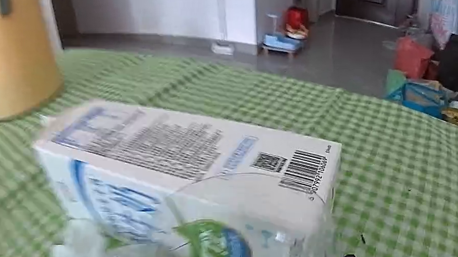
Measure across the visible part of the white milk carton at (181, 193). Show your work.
True span ≈ 9.1 cm
Edge pixels: (171, 250), (197, 115)
Apparent span = sqrt((197 - 171)^2 + (250 - 115)^2) = 137 px
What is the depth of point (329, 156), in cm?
17.9
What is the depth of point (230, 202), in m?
0.154
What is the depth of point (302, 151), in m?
0.182
